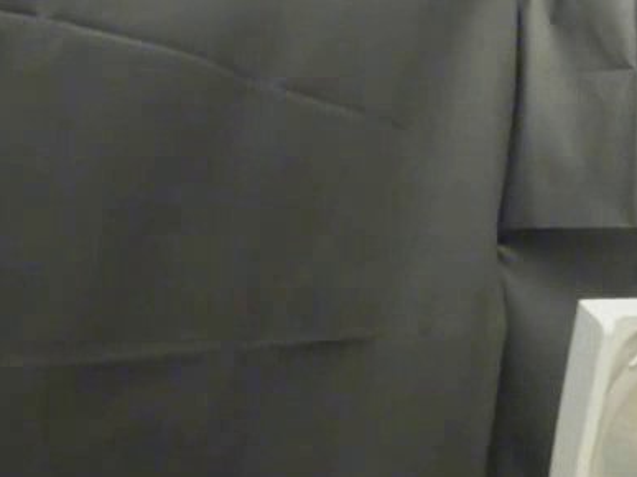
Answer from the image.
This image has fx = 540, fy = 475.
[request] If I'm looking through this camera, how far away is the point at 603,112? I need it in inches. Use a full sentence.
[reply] The distance between the lens and the point at 603,112 is 38.4 in.
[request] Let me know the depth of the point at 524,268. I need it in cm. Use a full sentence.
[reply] From where the picture was taken, the point at 524,268 is about 101.8 cm away.
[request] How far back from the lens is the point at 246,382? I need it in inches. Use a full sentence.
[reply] The range from the camera to the point at 246,382 is 27.9 in.
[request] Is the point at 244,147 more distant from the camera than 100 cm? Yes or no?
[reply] No.
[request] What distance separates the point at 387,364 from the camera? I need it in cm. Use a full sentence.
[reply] The point at 387,364 appears at a camera distance of 86.8 cm.
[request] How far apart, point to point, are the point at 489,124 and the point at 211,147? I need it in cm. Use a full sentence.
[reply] A string stretched from the point at 489,124 to the point at 211,147 would measure 68.2 cm.
